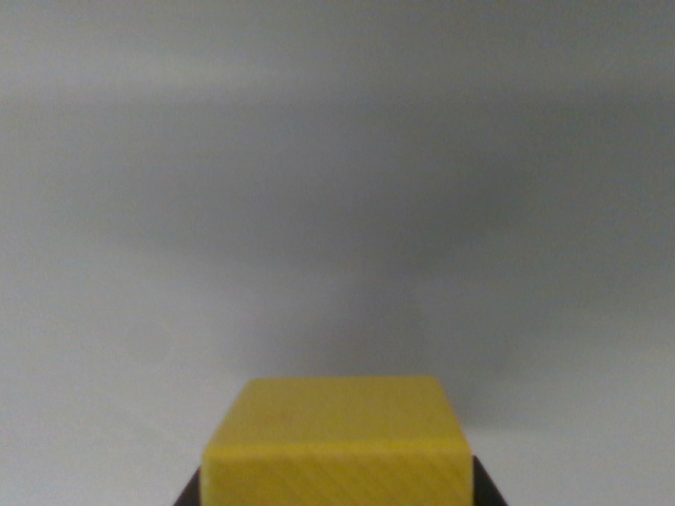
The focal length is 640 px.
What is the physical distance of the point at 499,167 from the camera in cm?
17.1

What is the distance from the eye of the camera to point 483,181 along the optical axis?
17.2 cm

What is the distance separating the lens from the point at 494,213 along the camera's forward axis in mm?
173

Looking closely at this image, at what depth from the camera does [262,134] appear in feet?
0.566

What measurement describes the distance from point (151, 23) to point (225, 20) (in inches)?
0.76

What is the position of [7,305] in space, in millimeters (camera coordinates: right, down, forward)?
(-93, 13, 181)

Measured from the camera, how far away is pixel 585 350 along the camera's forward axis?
0.176 metres

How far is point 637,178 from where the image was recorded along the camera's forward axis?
17.0cm

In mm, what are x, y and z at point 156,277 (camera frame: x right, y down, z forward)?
(-51, 5, 178)

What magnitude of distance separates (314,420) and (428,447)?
0.074ft

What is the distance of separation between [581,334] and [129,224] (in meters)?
0.127

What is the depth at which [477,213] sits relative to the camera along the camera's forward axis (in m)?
0.173

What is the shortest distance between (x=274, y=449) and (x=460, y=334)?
8.5 cm

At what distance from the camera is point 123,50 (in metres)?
0.171

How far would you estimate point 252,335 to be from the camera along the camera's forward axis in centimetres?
17.9

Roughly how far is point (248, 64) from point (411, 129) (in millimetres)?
46

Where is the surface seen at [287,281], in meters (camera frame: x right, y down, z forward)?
(-0.015, 0.006, 0.177)

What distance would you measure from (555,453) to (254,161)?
115 millimetres
